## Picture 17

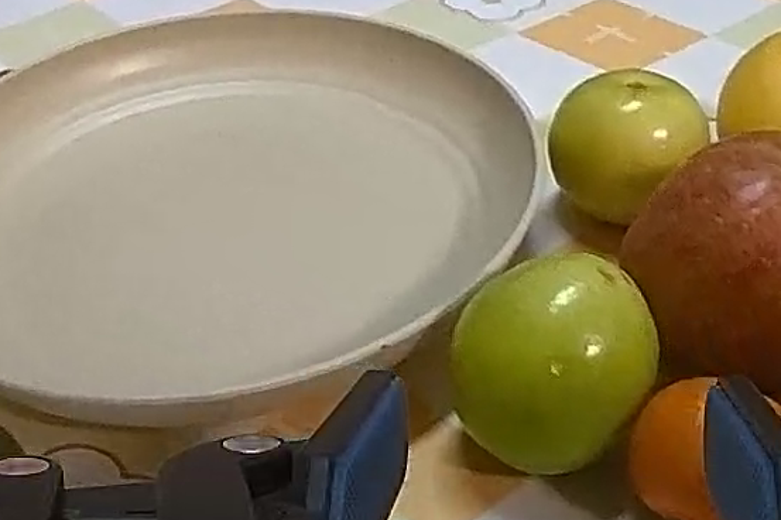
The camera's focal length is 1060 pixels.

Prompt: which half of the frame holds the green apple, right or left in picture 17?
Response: Right

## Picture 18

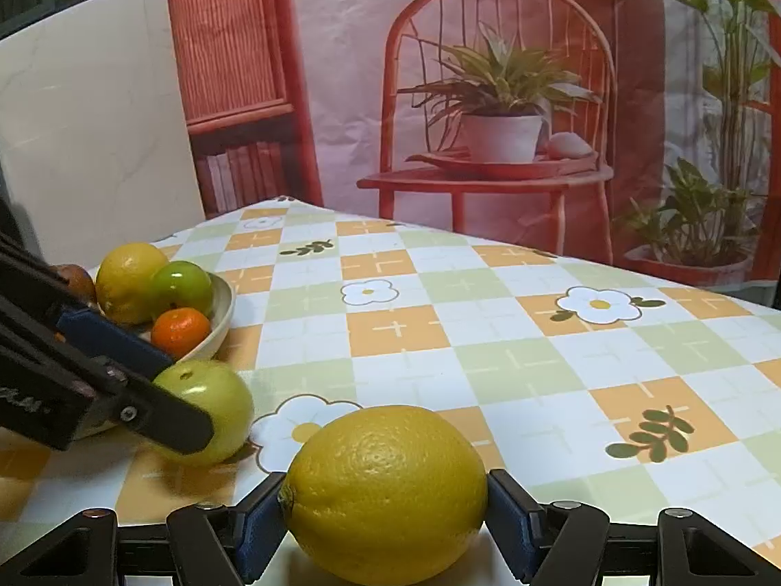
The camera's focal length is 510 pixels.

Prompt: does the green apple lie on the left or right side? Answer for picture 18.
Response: Left

